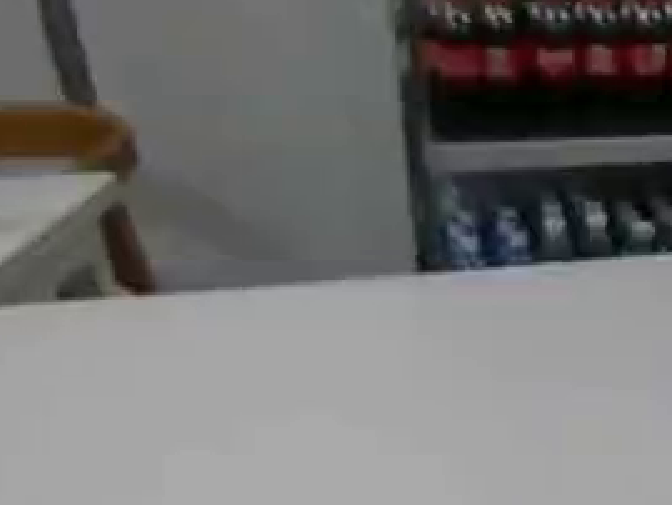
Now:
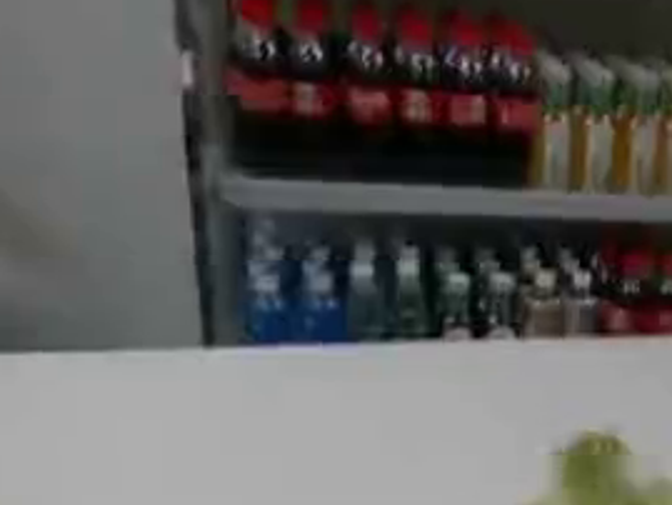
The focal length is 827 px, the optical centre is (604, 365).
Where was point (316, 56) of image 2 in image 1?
[506, 21]
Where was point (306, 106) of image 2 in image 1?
[497, 70]
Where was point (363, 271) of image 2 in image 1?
[554, 225]
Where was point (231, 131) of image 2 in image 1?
[429, 100]
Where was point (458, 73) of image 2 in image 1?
[637, 25]
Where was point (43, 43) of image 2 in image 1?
[240, 45]
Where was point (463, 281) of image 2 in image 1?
[647, 228]
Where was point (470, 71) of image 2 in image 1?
[649, 21]
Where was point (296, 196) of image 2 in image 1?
[494, 157]
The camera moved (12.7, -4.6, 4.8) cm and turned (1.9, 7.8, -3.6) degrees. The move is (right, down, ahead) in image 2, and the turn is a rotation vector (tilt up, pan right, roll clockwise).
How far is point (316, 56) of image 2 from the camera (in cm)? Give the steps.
In image 1: (506, 21)
Lens distortion: small
With the camera's turn undone = (506, 21) rotated by (-1.9, -7.8, 3.6) degrees = (413, 36)
Shift in x = 413 − 316 = 97 px
Pixels from centre = 413 − 604 = -191 px
Depth = (focal length × move right − pixels from centre × move ahead) / shift = (827 × 12.7 − (-191) × 4.8) / 97 = (10502.9 − (-916.8)) / 97 = 11419.7 / 97 = 117.7 cm
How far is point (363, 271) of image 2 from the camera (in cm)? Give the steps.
In image 1: (554, 225)
Lens distortion: small
With the camera's turn undone = (554, 225) rotated by (-1.9, -7.8, 3.6) degrees = (448, 244)
Shift in x = 448 − 363 = 85 px
Pixels from centre = 448 − 604 = -156 px
Depth = (focal length × move right − pixels from centre × move ahead) / shift = (827 × 12.7 − (-156) × 4.8) / 85 = (10502.9 − (-748.8)) / 85 = 11251.7 / 85 = 132.4 cm
